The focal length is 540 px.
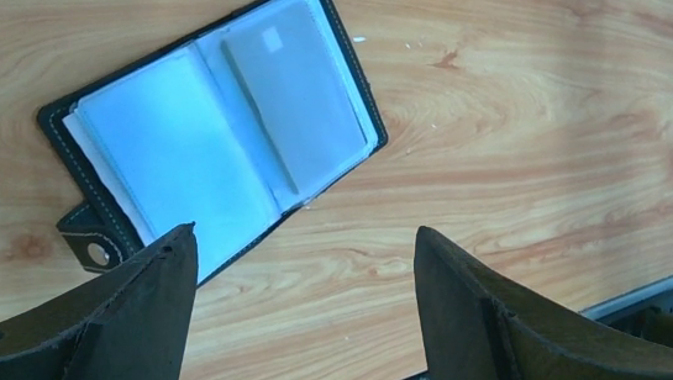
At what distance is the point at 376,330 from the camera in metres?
0.328

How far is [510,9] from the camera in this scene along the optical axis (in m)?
0.379

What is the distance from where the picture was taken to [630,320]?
503 millimetres

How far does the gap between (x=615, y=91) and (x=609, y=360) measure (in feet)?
1.557

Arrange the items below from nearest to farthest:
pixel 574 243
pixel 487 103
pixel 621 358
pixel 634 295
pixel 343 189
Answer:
pixel 621 358 → pixel 343 189 → pixel 487 103 → pixel 574 243 → pixel 634 295

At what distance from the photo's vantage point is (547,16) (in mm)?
407

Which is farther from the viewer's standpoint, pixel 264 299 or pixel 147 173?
pixel 264 299

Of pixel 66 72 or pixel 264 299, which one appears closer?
pixel 66 72

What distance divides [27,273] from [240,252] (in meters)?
0.092

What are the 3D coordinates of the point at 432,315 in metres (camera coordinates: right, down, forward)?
(0.022, 0.029, 0.127)

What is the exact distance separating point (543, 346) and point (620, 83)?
0.477 metres

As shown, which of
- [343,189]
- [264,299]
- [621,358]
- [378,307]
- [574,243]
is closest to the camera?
[621,358]

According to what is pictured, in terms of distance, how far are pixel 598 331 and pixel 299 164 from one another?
19.9 cm

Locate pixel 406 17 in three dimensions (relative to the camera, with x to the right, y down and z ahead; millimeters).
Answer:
(42, -104, 322)

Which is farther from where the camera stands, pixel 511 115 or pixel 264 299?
pixel 511 115

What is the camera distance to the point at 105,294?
9.2 cm

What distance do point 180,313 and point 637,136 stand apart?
1.636ft

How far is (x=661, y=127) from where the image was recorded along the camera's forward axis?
1.747 feet

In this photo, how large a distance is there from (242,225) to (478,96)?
197mm

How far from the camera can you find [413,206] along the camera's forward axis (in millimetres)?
338

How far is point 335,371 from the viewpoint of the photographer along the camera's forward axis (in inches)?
12.28

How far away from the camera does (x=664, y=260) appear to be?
1.835 ft

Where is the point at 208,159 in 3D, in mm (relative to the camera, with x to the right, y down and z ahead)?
(-59, -14, 242)
